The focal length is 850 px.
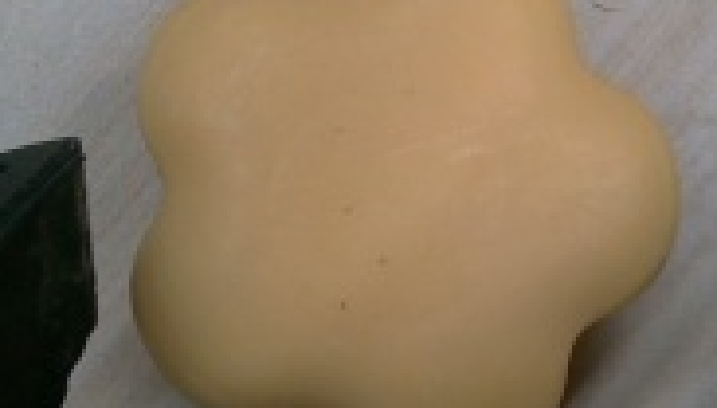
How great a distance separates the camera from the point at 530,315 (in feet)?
0.299

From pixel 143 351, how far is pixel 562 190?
0.216 ft

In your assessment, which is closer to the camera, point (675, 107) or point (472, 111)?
point (472, 111)

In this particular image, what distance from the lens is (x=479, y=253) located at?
0.091 metres

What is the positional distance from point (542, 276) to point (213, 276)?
0.116 feet

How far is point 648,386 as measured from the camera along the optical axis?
0.412 ft

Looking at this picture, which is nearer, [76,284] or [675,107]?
[76,284]

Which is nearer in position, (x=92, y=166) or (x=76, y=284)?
(x=76, y=284)

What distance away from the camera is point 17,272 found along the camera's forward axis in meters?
0.081

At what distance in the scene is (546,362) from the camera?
92 mm

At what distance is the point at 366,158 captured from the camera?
0.300 feet

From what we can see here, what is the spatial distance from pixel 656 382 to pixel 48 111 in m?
0.097

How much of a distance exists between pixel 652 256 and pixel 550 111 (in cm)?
2.0

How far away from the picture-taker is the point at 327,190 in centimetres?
9.1

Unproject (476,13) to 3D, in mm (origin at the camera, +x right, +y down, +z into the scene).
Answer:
(13, -21, 93)

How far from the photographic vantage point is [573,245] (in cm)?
9.2

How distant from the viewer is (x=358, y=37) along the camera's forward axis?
3.65 inches

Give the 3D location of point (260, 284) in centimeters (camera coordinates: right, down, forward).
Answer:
(-1.0, 0.9, 9.1)

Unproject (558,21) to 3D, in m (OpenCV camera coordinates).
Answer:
(0.023, -0.021, 0.096)
